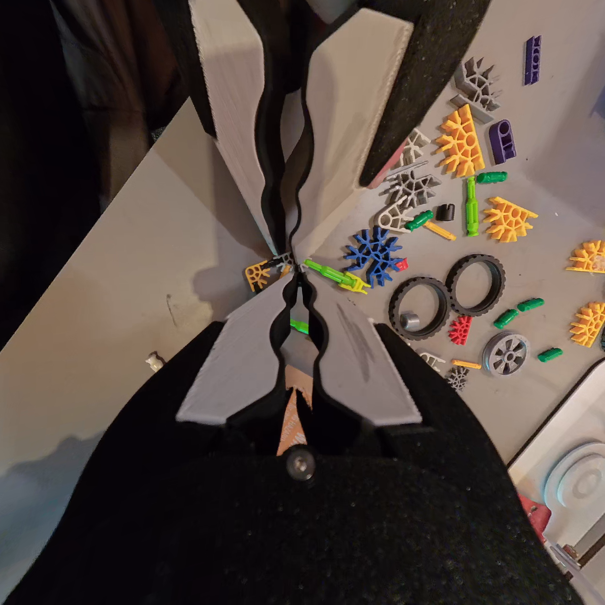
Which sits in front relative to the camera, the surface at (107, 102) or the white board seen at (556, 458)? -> the surface at (107, 102)
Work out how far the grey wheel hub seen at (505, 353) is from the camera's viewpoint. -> roughly 19.7 centimeters
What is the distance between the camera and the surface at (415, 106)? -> roughly 6.9 centimeters
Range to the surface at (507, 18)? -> roughly 14.5 centimeters
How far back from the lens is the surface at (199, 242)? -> roughly 14.4 centimeters
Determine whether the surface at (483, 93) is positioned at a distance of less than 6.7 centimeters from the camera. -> no
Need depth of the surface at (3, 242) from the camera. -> roughly 13.8 centimeters
